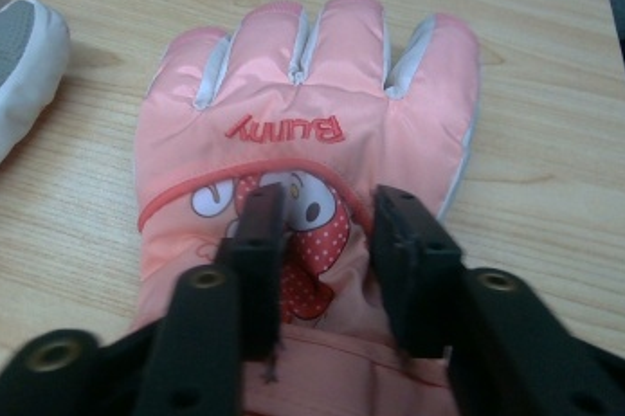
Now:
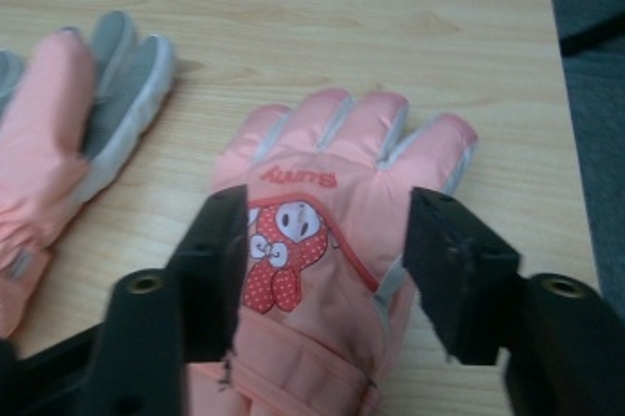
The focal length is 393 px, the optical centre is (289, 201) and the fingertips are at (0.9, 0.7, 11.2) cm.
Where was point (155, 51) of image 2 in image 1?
[31, 24]
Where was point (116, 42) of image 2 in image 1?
out of view
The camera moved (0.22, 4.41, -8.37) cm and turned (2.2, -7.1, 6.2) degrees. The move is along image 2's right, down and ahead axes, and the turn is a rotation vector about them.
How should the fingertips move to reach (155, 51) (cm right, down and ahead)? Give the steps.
Same point in image 1: (31, 24)
Lens distortion: small
Corrected for the turn = (31, 24) rotated by (-2.2, 7.1, -6.2) degrees = (84, 77)
Parallax in x = 84 - 155 = -71 px
Pixels from centre = 84 - 289 = -205 px
Depth = (focal length * move right - pixels from centre * move ahead) / parallax = (393 * 0.22 - (-205) * (-8.37)) / (-71) = (86.46 - 1715.85) / (-71) = -1629.39 / (-71) = 22.9 cm
Right of the camera = (x - centre x) * depth / focal length = (155 - 289) * 22.9 / 393 = -7.8 cm
Down from the camera = (y - centre y) * depth / focal length = (51 - 201) * 22.9 / 393 = -8.7 cm
Offset = (right, down, depth) - fingertips = (-7.8, -8.7, 22.9) - (0.9, 0.7, 11.2) = (-8.7, -9.4, 11.7) cm
Would closing now pinch that exact spot? no
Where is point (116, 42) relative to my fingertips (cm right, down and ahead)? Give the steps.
Same point in image 1: out of view, so can't triangulate
Estimated depth: about 22.7 cm
Right of the camera: about -10.1 cm
Down from the camera: about -9.3 cm
Offset = (right, down, depth) - fingertips = (-10.1, -9.3, 22.7) - (0.9, 0.7, 11.2) = (-11.0, -10.0, 11.5) cm
Would closing now pinch that exact spot? no
